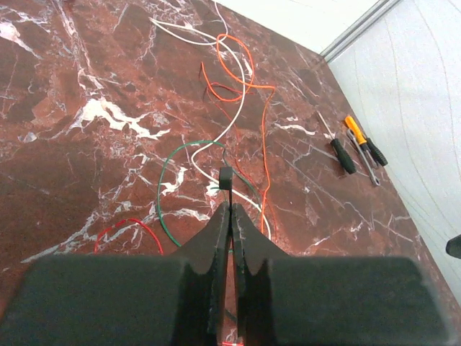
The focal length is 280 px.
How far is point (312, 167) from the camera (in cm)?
45.3
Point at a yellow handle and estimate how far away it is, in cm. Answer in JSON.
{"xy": [349, 120], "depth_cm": 63.0}
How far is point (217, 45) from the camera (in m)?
0.447
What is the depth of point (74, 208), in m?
0.209
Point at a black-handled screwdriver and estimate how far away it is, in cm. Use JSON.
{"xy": [346, 162], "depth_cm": 51.3}
